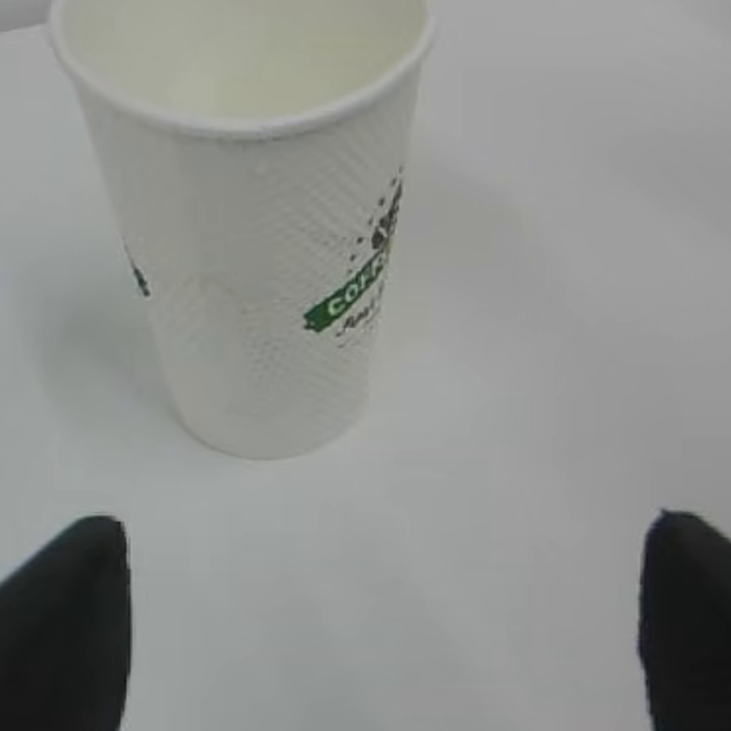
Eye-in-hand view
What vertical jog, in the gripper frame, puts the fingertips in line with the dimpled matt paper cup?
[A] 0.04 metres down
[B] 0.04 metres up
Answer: B
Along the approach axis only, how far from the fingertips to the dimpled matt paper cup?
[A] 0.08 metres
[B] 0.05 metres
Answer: A
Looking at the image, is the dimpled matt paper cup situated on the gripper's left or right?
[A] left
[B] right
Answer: A
